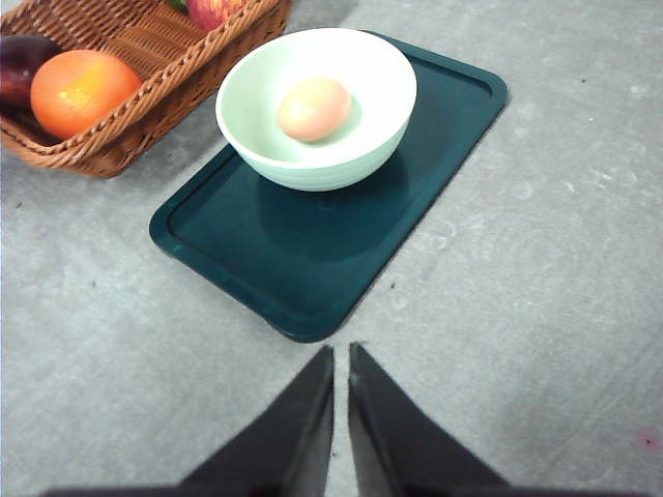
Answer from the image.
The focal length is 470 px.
What distance separates point (x=501, y=348) from the camera? about 10.8 inches
What distance separates point (x=442, y=242) from the camera? about 12.4 inches
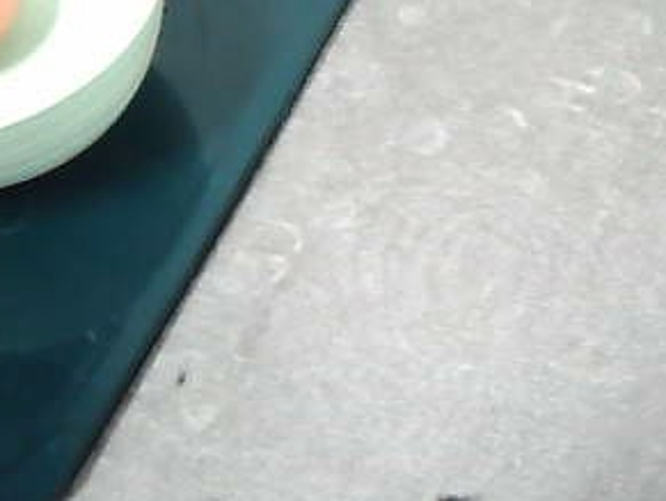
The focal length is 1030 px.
What distance separates point (x=284, y=5) from the camera? about 14.8 inches
What distance separates point (x=108, y=492) from the camera? about 11.1 inches
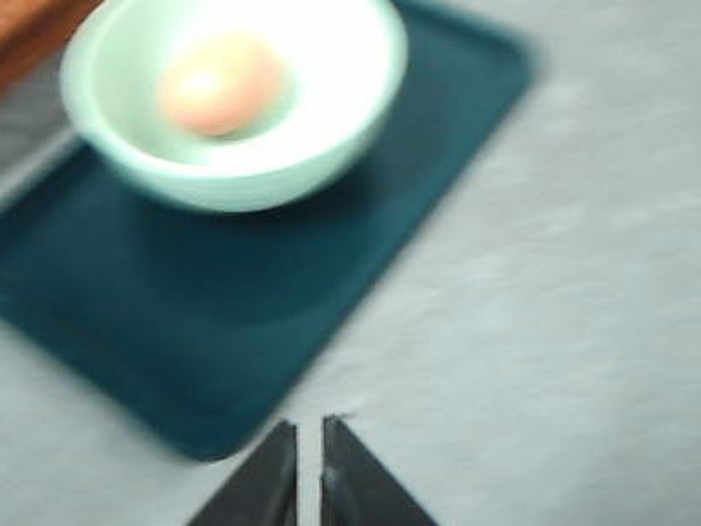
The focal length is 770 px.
What distance separates point (x=112, y=113) from the camera? about 12.9 inches
What distance separates point (x=369, y=350) from the camera? about 12.3 inches
